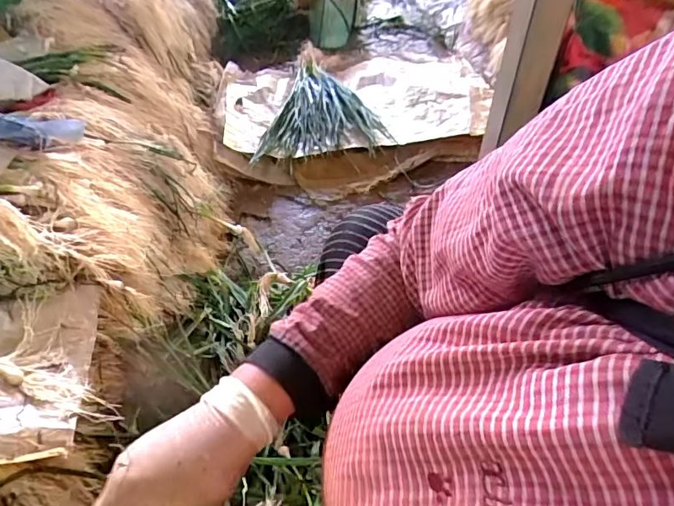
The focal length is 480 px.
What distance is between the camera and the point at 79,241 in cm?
59.1

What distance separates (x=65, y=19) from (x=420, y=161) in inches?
35.35

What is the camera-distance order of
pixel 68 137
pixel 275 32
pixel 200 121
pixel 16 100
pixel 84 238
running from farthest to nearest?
pixel 275 32, pixel 200 121, pixel 16 100, pixel 68 137, pixel 84 238

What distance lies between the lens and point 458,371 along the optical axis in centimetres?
25.0

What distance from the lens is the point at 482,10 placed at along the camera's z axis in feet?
5.606

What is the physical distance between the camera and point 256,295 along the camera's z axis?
2.749 ft

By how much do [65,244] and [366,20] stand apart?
1658mm

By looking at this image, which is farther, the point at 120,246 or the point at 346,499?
the point at 120,246

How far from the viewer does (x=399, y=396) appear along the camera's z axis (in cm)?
27.5

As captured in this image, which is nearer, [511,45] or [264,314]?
[264,314]

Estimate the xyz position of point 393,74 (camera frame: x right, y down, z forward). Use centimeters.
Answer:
(17.5, -56.3, 152.2)

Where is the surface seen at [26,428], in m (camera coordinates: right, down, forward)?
(-0.291, 0.165, 0.427)

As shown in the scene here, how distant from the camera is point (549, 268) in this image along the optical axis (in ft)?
0.781

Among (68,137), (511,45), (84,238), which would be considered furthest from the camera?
(511,45)

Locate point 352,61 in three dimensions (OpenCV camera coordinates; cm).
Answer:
(5.1, -65.2, 162.8)

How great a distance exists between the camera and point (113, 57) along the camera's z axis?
3.057 feet

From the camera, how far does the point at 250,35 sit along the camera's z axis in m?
1.651

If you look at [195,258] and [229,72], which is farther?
[229,72]

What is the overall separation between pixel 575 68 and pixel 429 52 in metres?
0.823

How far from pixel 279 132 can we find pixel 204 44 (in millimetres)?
433

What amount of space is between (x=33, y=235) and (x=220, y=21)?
4.051ft

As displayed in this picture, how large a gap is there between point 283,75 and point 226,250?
2.321 ft

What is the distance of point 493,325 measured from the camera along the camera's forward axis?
0.258 metres
